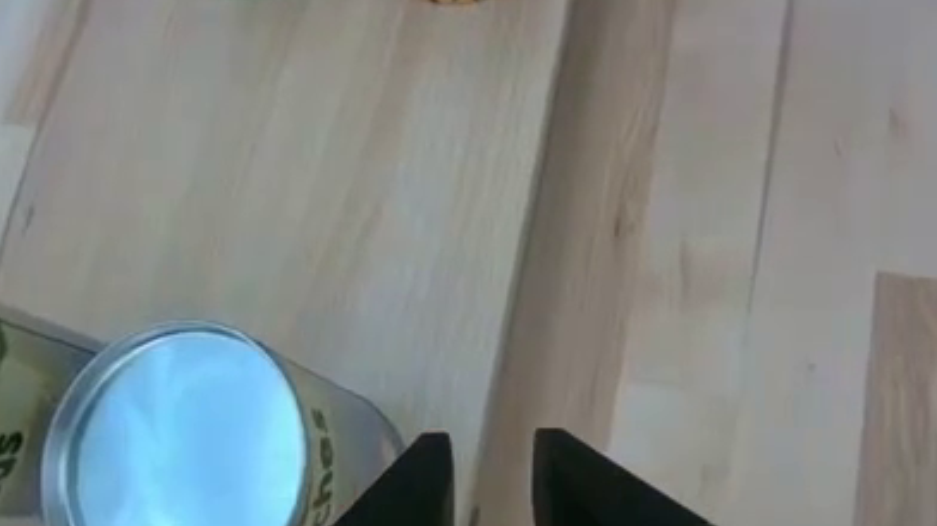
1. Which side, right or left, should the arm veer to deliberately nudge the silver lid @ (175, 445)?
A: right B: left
B
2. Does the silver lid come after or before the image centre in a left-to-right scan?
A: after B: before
B
